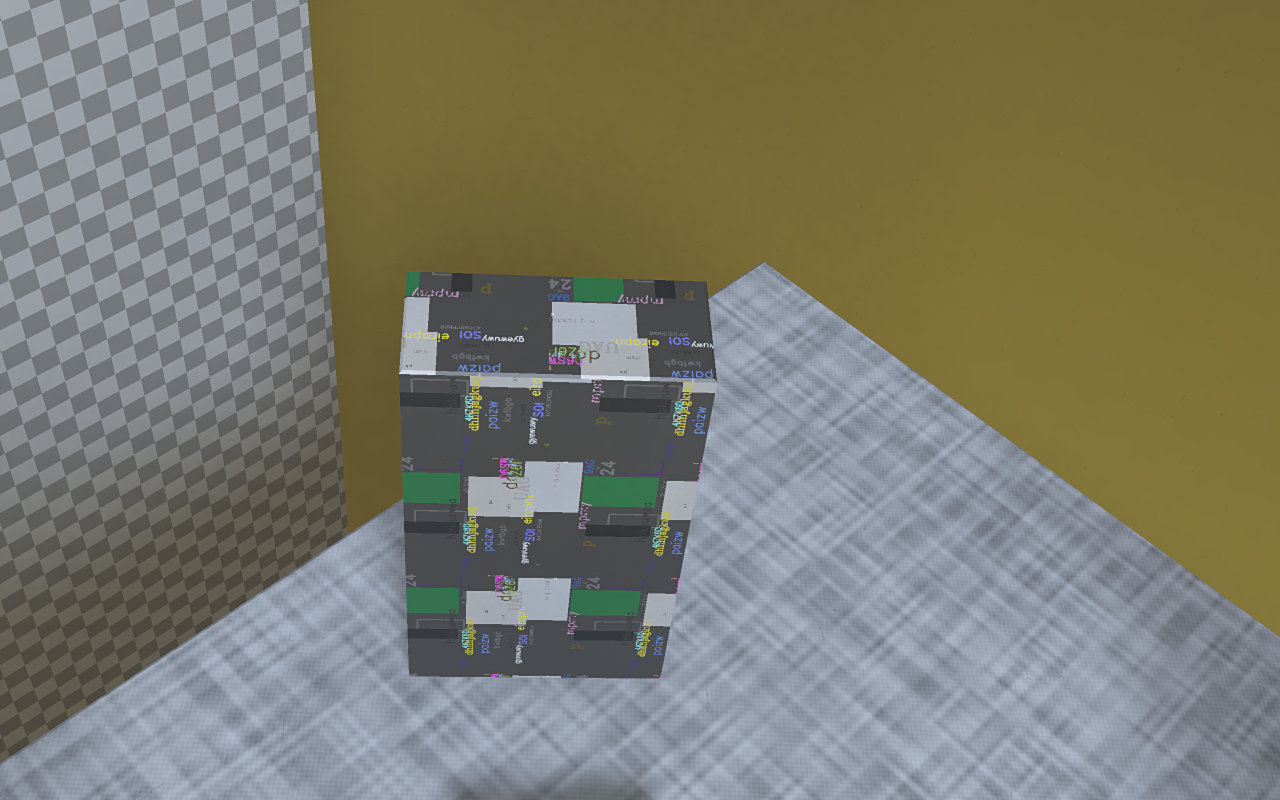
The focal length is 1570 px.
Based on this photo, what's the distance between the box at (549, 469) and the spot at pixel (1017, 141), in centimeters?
The segment joining the box at (549, 469) and the spot at pixel (1017, 141) has a length of 175.1 cm.
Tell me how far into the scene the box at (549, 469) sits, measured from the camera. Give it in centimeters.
The camera is separated from the box at (549, 469) by 46.6 cm.
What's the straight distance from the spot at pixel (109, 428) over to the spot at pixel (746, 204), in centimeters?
The vector from the spot at pixel (109, 428) to the spot at pixel (746, 204) has a length of 109.3 cm.
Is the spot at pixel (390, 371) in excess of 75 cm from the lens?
yes
